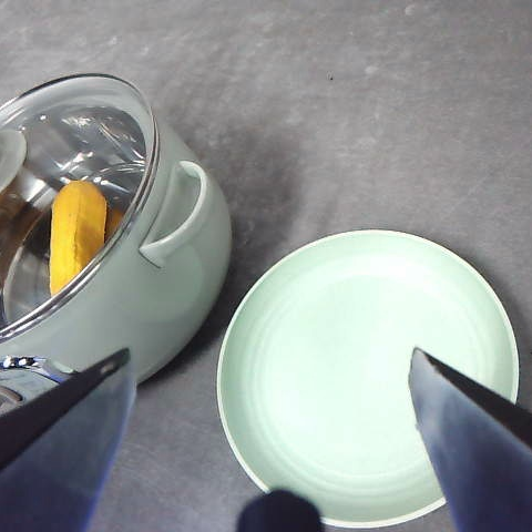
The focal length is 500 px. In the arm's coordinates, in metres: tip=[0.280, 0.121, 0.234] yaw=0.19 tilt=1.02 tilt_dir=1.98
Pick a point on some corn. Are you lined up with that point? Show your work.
Corn: at (78, 235)
Where the gripper would land, going straight down: (384, 503)
Gap right in the image: about -0.211 m
Gap up in the image: about 0.194 m
Image right, in the arm's axes = (cos(yaw), sin(yaw)) = (cos(0.19), sin(0.19)) = (0.982, 0.189)
Image up, in the arm's axes = (-sin(yaw), cos(yaw)) = (-0.189, 0.982)
Move = gap right * image right + gap up * image up = -0.211 * (0.982, 0.189) + 0.194 * (-0.189, 0.982) = (-0.244, 0.151) m
Goal = tip + move = (0.280, 0.121) + (-0.244, 0.151) = (0.036, 0.272) m
Length of the move = sqrt((-0.244)^2 + 0.151^2) = 0.287 m
Lined up (within 0.02 m)? 0.287 >= 0.02, so no
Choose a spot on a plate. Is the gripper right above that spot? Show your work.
Plate: at (351, 367)
Where the gripper would land, going straight down: (384, 503)
Gap right in the image: about -0.013 m
Gap up in the image: about 0.089 m
Image right, in the arm's axes = (cos(yaw), sin(yaw)) = (cos(0.19), sin(0.19)) = (0.982, 0.189)
Image up, in the arm's axes = (-sin(yaw), cos(yaw)) = (-0.189, 0.982)
Move = gap right * image right + gap up * image up = -0.013 * (0.982, 0.189) + 0.089 * (-0.189, 0.982) = (-0.030, 0.085) m
Goal = tip + move = (0.280, 0.121) + (-0.030, 0.085) = (0.250, 0.206) m
Length of the move = sqrt((-0.030)^2 + 0.085^2) = 0.090 m
Lined up (within 0.02 m)? 0.090 >= 0.02, so no
